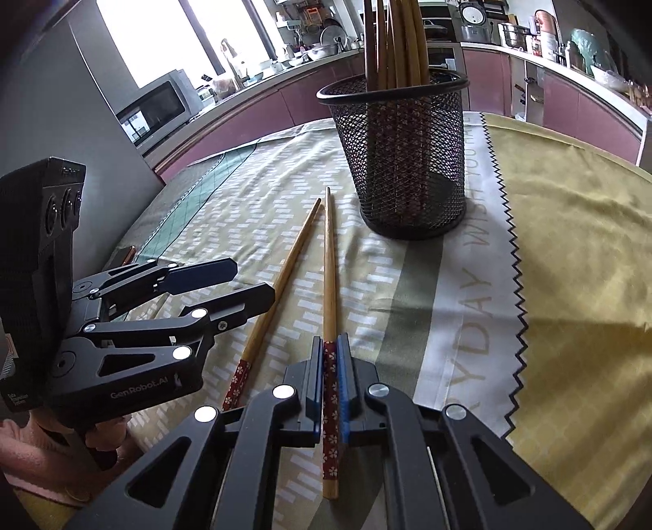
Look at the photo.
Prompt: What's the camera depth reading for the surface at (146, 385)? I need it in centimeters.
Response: 7.1

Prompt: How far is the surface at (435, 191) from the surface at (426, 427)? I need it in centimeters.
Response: 12.1

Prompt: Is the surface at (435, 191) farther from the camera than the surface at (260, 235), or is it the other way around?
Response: surface at (260, 235)

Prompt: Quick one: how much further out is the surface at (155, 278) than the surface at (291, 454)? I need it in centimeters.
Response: 3.4

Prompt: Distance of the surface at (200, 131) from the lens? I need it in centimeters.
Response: 64.0

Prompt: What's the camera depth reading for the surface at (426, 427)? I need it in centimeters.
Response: 6.5

